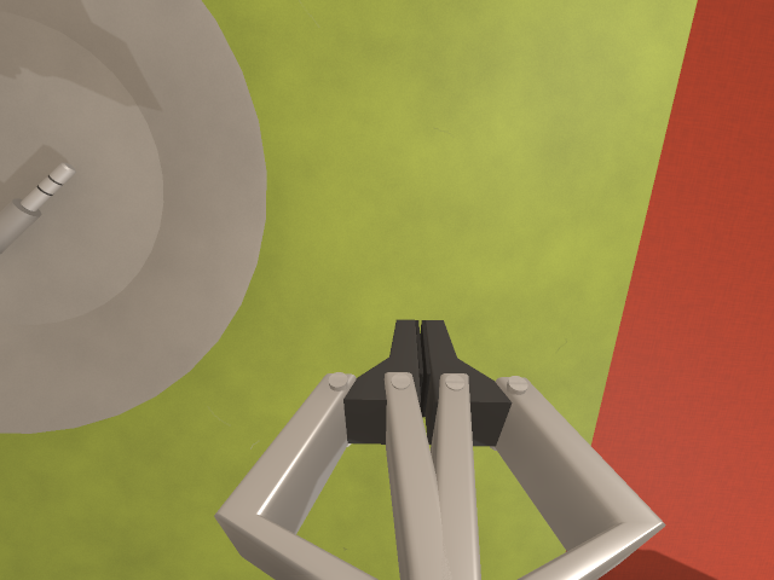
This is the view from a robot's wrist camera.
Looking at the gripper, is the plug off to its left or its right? left
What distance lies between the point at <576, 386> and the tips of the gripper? 15.7 cm
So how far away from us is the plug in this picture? 17.0 cm
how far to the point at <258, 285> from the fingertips 11.8 cm
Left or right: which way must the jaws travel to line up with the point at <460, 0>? right
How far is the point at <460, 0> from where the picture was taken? 17.9 cm
